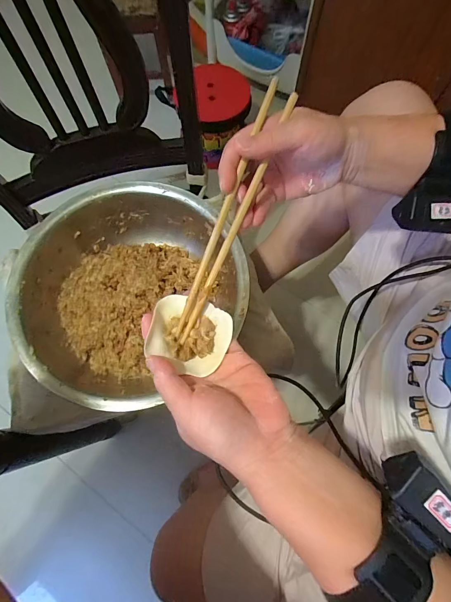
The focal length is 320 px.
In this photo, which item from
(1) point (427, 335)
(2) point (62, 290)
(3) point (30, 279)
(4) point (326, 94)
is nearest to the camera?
(1) point (427, 335)

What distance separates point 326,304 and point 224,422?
0.843m

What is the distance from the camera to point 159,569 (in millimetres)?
421

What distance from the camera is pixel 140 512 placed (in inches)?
36.46

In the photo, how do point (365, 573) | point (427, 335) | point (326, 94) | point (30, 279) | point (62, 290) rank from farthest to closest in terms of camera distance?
point (326, 94) > point (62, 290) > point (30, 279) > point (427, 335) > point (365, 573)

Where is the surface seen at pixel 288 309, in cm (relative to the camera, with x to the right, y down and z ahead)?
(20.4, 2.9, 103.0)

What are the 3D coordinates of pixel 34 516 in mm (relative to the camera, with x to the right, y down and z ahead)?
(-489, 551, 810)

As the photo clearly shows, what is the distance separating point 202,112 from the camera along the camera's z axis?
3.333 feet

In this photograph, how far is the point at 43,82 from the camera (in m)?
0.454

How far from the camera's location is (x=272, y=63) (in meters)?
1.150

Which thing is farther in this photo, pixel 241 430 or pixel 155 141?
pixel 155 141

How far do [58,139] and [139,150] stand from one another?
129 millimetres

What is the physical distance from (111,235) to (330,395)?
0.727 m

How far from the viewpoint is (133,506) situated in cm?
92.6

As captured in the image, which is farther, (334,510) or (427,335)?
(427,335)

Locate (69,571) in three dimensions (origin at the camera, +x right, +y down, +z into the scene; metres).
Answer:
(-0.399, 0.690, 0.806)

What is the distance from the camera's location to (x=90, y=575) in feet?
2.709

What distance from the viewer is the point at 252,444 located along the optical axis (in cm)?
22.1

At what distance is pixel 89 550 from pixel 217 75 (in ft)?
4.669

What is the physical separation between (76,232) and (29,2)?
0.930 ft

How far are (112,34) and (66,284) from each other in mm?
361

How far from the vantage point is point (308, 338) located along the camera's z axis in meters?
1.013

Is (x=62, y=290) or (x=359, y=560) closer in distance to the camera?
(x=359, y=560)
